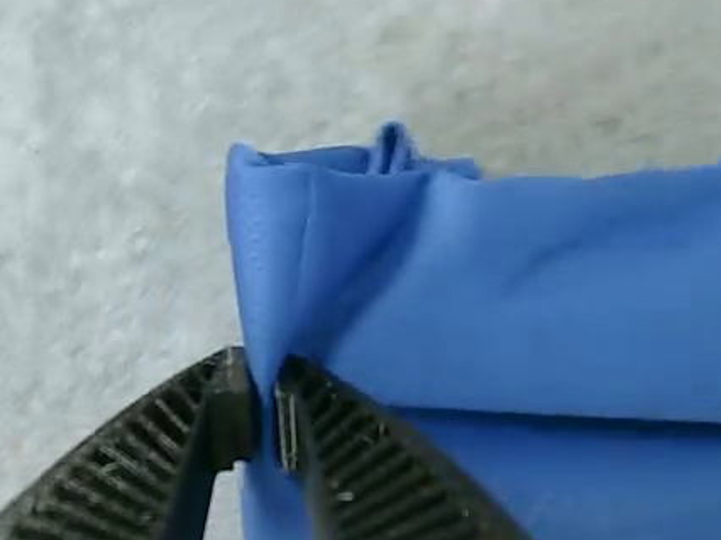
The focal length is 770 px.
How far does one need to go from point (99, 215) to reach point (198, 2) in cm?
8.9

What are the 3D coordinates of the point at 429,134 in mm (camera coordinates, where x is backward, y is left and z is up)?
(-287, -25, 50)

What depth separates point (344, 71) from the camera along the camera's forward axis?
28.7 cm

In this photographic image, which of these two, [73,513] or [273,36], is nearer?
[73,513]

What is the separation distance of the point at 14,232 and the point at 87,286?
3.4cm

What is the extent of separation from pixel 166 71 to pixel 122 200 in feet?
0.168

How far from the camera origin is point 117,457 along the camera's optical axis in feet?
0.327

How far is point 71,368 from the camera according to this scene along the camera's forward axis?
271 millimetres

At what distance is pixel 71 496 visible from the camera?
3.61 inches

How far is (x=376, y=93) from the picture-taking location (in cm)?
28.7

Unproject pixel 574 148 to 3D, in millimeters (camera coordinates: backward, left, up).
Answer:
(-290, -78, 45)

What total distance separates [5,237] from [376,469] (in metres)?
0.220

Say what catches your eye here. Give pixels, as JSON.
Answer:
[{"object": "blue shirt", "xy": [530, 329]}]

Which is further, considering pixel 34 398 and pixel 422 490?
pixel 34 398

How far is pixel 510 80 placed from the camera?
0.290m

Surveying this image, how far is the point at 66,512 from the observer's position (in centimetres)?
9.0

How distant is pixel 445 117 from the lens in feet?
0.944

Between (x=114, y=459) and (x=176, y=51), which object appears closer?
(x=114, y=459)
